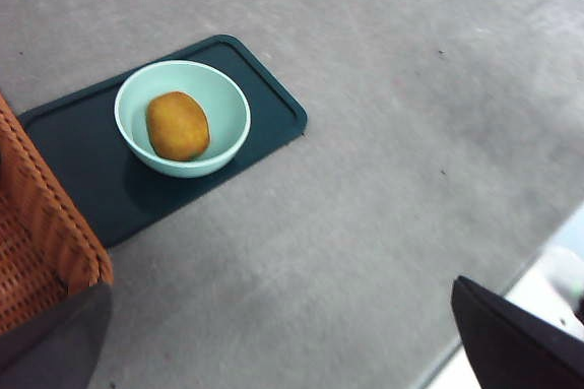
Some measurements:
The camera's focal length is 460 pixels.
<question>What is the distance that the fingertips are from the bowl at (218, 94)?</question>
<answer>37.0 centimetres</answer>
